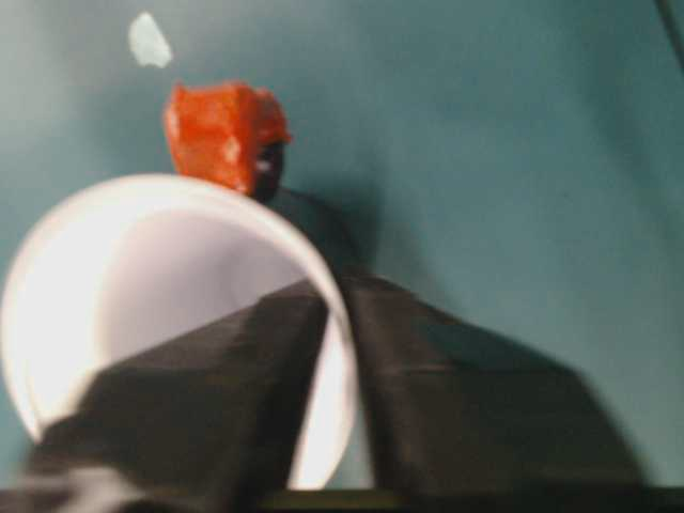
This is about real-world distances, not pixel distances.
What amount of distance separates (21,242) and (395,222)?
0.134 metres

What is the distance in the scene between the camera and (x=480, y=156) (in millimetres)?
218

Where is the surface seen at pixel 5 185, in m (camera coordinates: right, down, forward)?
(-0.124, -0.036, 0.234)

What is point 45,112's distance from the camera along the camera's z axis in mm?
227

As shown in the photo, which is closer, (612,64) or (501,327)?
(612,64)

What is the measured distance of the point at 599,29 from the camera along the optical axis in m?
0.206

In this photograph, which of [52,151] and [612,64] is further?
[52,151]

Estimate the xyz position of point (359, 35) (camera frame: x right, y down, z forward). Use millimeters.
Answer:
(1, -81, 213)

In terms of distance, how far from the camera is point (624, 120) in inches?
8.31

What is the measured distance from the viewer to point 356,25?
212 mm

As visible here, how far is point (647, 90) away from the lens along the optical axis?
20.9 centimetres

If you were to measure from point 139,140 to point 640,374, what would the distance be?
0.189 meters

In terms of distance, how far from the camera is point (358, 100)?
217 millimetres

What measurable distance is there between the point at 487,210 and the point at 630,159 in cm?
4.8

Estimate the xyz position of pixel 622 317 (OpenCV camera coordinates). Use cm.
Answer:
(9.0, 1.0, 22.5)

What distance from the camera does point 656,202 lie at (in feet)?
0.709

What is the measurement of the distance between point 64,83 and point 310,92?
8.4 cm

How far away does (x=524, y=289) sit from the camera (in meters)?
0.226

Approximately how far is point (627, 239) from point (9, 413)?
0.235m

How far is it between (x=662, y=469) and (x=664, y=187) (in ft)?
0.328
